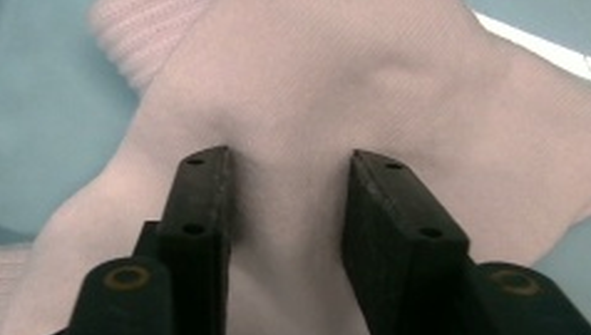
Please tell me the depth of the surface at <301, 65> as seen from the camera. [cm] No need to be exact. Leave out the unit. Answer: 9
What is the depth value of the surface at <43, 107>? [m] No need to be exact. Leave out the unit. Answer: 0.12
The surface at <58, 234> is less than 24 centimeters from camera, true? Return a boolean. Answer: True
